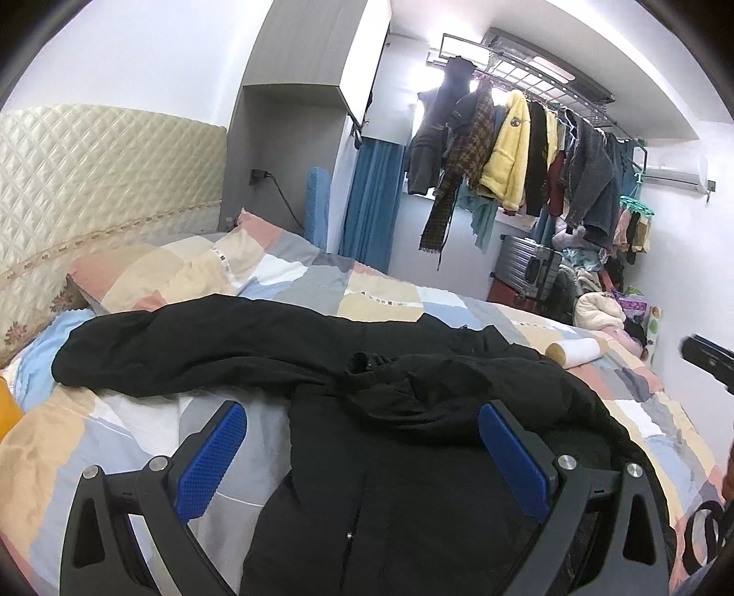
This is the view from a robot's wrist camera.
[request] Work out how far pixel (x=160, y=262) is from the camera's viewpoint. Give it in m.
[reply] 0.526 m.
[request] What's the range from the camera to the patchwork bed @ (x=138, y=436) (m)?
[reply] 0.237 m.
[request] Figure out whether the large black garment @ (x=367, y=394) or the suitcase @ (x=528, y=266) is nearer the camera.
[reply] The large black garment.
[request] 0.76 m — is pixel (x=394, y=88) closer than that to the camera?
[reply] No.
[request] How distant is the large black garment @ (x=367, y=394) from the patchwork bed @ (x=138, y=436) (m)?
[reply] 0.291 m.
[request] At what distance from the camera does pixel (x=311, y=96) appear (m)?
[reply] 1.020 m.
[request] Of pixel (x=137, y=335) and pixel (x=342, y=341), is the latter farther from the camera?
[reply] Yes.
